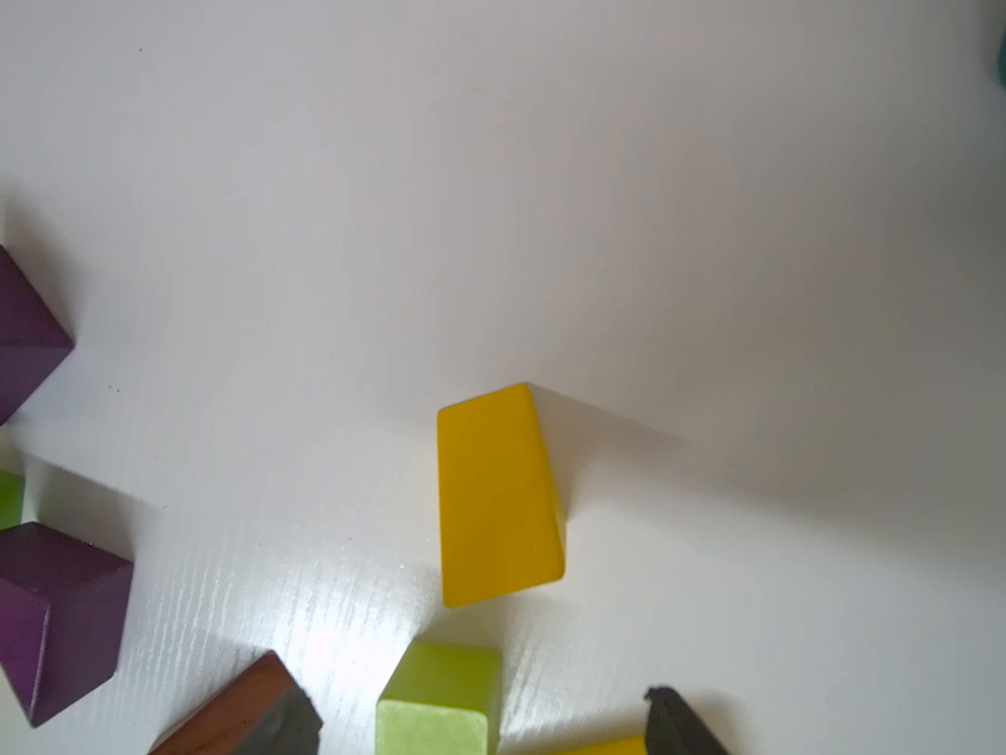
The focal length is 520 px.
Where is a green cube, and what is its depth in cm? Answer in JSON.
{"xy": [442, 694], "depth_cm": 13.5}
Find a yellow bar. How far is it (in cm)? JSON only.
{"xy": [503, 522], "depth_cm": 12.4}
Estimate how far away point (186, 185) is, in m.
0.160
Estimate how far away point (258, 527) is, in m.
0.167
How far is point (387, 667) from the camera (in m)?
0.166
